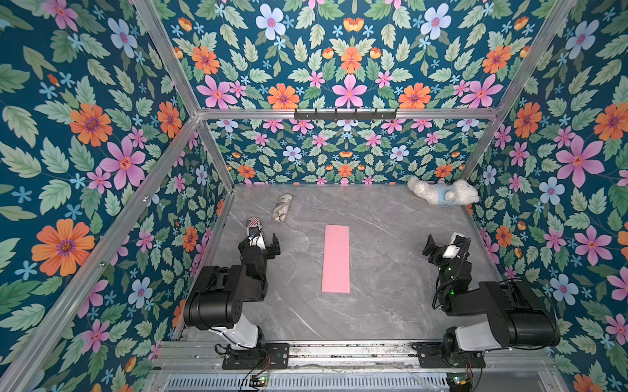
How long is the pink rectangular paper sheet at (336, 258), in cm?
29.9
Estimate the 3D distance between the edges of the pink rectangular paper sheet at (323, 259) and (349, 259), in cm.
10.8
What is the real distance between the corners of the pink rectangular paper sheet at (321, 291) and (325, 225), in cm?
29.1
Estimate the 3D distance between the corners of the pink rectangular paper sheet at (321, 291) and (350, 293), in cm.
10.8
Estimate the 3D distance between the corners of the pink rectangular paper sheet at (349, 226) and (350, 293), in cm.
29.0
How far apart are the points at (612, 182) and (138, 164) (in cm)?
126.2
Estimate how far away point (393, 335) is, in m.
0.794
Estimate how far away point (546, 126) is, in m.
0.762
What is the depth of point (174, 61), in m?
0.796
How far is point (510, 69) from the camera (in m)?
0.840
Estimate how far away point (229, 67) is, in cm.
82.5
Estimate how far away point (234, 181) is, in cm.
124.8
